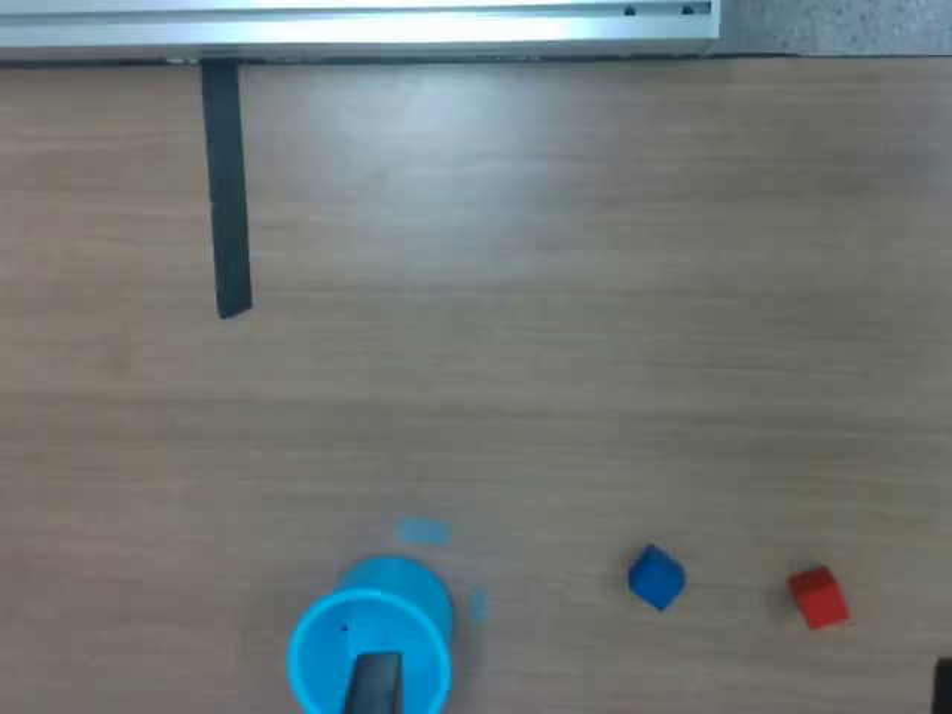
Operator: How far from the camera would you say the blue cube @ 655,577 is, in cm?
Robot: 57.0 cm.
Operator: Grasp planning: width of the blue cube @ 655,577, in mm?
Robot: 33 mm.
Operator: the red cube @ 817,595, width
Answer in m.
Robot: 0.027 m.
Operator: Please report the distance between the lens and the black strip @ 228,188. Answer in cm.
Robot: 57.6 cm.
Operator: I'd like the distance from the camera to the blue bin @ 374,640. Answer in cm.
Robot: 62.2 cm.
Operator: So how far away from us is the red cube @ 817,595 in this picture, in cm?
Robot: 56.1 cm.
